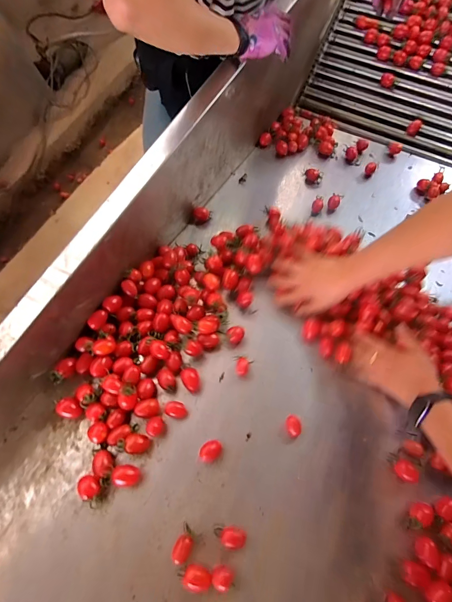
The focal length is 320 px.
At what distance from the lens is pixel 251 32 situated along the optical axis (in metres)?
0.592

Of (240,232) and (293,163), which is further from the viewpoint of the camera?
(293,163)

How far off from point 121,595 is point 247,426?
26.2 centimetres

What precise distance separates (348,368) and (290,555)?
279mm

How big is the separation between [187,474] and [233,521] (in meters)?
0.093

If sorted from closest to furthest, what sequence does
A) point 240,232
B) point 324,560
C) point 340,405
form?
point 324,560
point 340,405
point 240,232

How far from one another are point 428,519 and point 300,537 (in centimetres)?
17.6

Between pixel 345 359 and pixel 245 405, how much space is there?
7.24 inches

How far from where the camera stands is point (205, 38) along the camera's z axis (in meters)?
0.547

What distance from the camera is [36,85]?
62.27 inches

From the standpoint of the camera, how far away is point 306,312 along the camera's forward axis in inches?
22.15

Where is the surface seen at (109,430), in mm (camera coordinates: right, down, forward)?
(-172, 198, 492)

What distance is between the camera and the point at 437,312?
548 mm

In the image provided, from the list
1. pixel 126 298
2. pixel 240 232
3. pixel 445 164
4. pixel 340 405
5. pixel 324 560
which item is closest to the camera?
pixel 324 560

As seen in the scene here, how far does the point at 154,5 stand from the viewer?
0.478 m

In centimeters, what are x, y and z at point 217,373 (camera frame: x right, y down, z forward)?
(-1.1, 12.9, 54.9)

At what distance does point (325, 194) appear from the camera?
2.385ft

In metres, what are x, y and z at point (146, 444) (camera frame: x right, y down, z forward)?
(-0.116, 0.219, 0.486)

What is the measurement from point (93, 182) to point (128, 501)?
141.5 centimetres

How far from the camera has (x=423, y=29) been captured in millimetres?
756

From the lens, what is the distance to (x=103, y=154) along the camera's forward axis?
1778 mm

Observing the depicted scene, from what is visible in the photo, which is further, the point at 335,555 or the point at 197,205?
the point at 197,205
